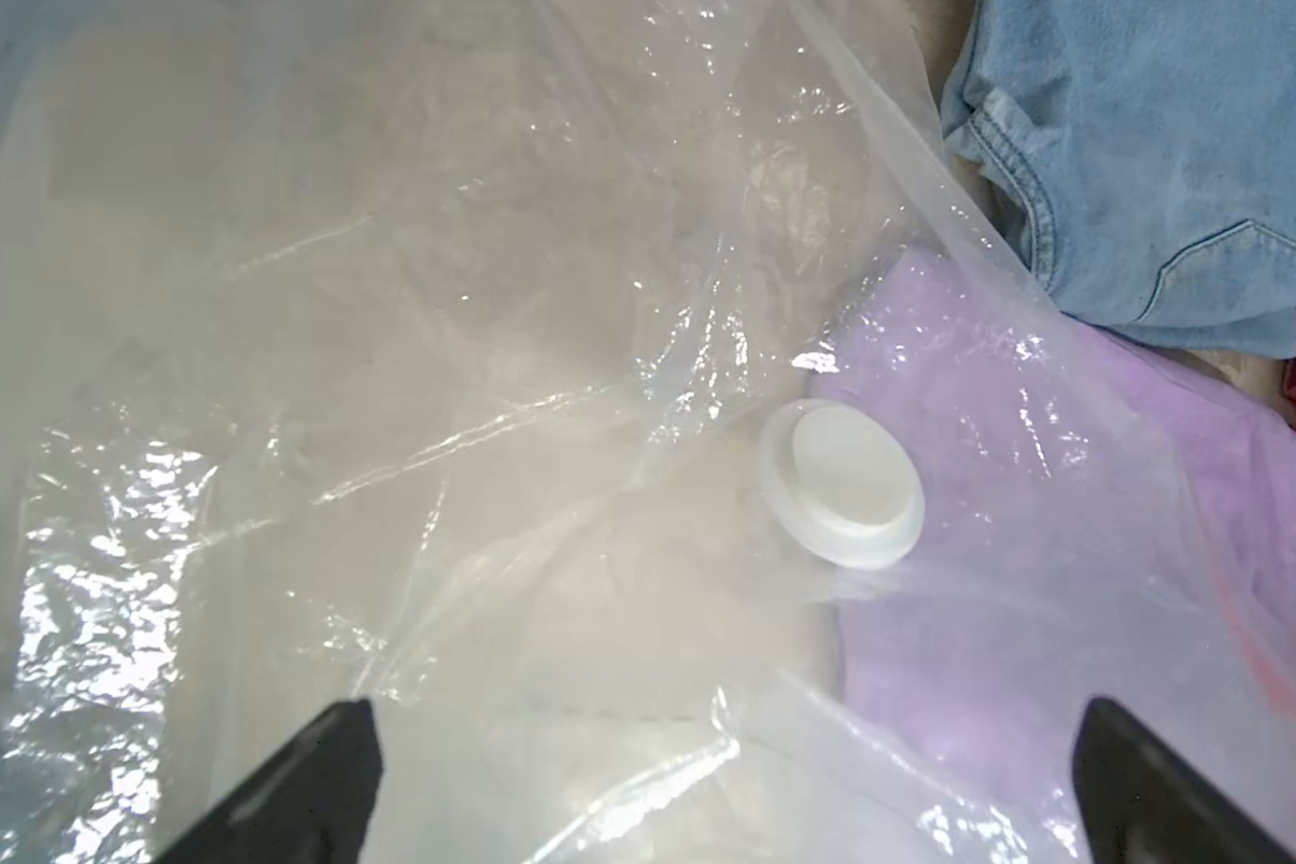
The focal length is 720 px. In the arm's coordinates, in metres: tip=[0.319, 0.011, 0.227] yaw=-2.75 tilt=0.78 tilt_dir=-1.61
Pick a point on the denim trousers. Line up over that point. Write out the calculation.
Denim trousers: at (1181, 121)
Where the gripper would land: (542, 581)
Error right in the image ~ 0.297 m
Error up in the image ~ 0.204 m
Image right, in the arm's axes = (cos(yaw), sin(yaw)) = (cos(-2.75), sin(-2.75)) = (-0.924, -0.382)
Image up, in the arm's axes = (-sin(yaw), cos(yaw)) = (0.382, -0.924)
Move = error right * image right + error up * image up = 0.297 * (-0.924, -0.382) + 0.204 * (0.382, -0.924) = (-0.197, -0.302) m
Target = tip + move = (0.319, 0.011) + (-0.197, -0.302) = (0.122, -0.291) m
Distance to move = sqrt((-0.197)**2 + (-0.302)**2) = 0.361 m
Lined up to begin with (within 0.02 m)? 0.361 >= 0.02, so no
